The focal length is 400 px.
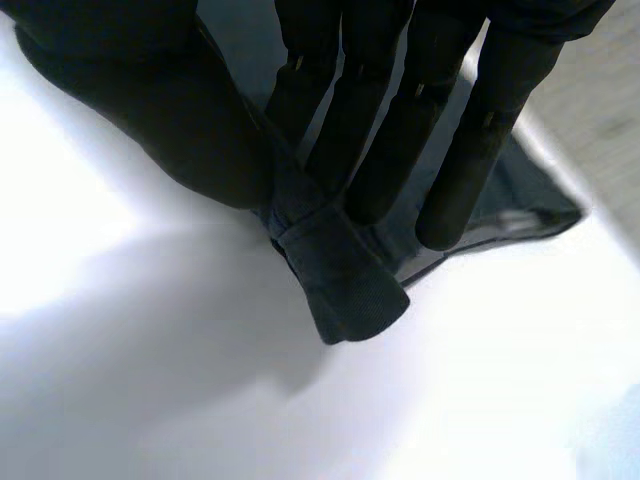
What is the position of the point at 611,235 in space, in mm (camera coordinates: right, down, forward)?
(384, -2, 508)

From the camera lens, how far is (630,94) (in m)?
0.49

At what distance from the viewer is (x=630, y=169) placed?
0.50 m

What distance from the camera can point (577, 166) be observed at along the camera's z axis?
1.785 ft

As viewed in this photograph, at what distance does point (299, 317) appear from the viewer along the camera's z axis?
188 millimetres

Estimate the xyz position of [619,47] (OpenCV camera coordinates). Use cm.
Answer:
(37.7, -23.5, 48.6)

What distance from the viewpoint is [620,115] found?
0.50 meters

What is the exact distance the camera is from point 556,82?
1.779 feet

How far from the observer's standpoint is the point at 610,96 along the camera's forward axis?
0.50m

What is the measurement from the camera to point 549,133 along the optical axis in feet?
1.84

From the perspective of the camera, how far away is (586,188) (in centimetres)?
54.0
